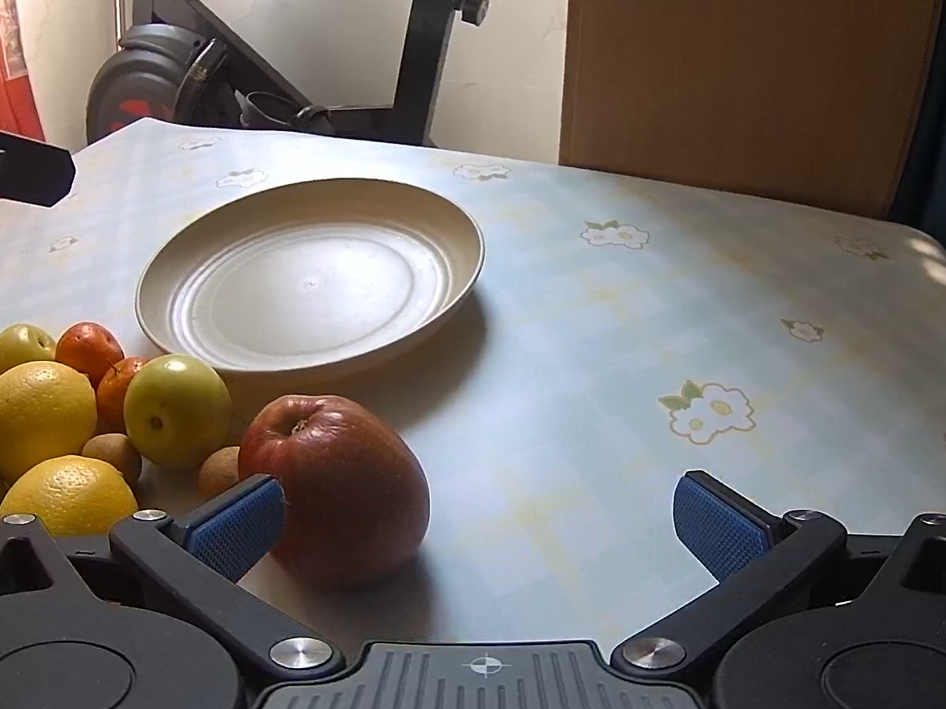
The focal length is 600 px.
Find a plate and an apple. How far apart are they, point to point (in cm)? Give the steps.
Plate: pixel (325, 277), depth ≈ 33.8 cm
Apple: pixel (356, 495), depth ≈ 17.3 cm
Gap in the image plane ≈ 9.7 cm
Depth gap = 33.8 − 17.3 = 16.5 cm
Total distance = √(gap in the image plane² + depth gap²) = √(9.7² + 16.5²) = 19.1 cm
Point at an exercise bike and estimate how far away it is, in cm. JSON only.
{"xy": [178, 67], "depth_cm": 90.7}
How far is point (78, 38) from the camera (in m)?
1.033
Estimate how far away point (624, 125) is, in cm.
48.8
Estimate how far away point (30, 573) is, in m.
0.068
